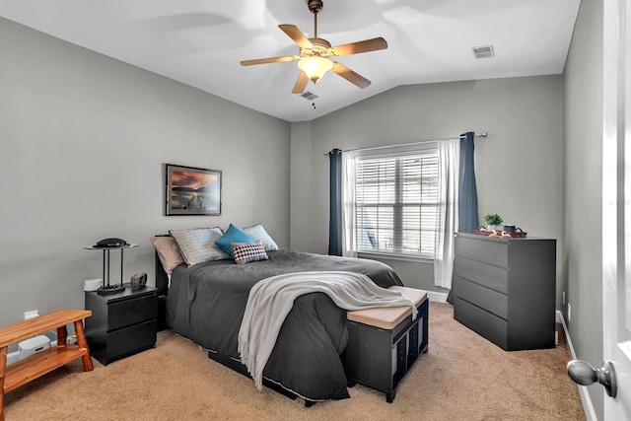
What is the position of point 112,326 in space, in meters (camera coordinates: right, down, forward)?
(-1.64, 0.94, 2.59)

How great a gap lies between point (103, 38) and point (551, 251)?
14.4 feet

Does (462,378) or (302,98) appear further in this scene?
(302,98)

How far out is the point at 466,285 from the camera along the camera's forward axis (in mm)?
3367

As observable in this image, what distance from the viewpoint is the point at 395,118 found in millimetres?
4484

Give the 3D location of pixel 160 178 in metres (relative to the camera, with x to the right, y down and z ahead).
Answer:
(-1.73, -0.35, 3.57)

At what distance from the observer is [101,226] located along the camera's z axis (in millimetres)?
3080

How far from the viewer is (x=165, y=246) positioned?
3291mm

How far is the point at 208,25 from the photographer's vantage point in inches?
107

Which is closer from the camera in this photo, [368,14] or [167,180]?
[368,14]

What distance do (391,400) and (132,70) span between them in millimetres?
3823

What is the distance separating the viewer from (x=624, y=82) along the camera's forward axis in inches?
23.8

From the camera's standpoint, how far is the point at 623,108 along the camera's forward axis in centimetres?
60

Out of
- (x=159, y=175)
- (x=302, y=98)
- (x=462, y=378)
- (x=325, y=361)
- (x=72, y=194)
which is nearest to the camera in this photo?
(x=325, y=361)

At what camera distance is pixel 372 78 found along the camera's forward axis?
4.02 metres

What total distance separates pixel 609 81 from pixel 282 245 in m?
4.83

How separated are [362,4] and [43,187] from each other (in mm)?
3036

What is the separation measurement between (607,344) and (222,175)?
13.5 ft

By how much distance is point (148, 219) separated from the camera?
3.46 metres

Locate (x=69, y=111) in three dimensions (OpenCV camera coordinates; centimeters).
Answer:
(-221, -88, 287)

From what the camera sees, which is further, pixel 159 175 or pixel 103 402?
pixel 159 175

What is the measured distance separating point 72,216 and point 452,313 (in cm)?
408

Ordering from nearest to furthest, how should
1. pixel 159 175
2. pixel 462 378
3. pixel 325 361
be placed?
pixel 325 361, pixel 462 378, pixel 159 175
